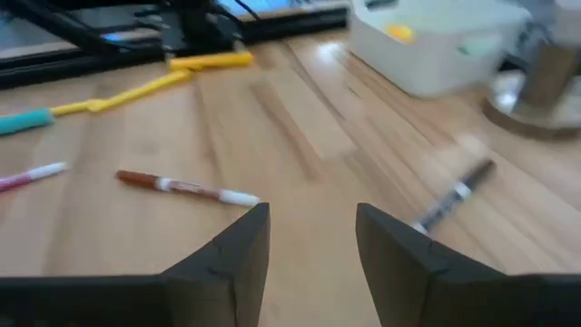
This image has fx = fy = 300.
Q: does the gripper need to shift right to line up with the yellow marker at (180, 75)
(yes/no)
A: No
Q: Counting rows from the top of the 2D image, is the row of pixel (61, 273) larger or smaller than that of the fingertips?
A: Larger
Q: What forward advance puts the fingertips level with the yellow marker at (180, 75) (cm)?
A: 33.1 cm
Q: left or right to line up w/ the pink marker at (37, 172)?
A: Left
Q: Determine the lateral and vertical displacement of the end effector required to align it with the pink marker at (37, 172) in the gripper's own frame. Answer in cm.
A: Left by 24.7 cm, down by 4.7 cm
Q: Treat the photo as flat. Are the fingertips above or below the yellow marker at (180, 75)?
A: Below
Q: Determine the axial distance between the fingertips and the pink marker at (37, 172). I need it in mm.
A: 159 mm
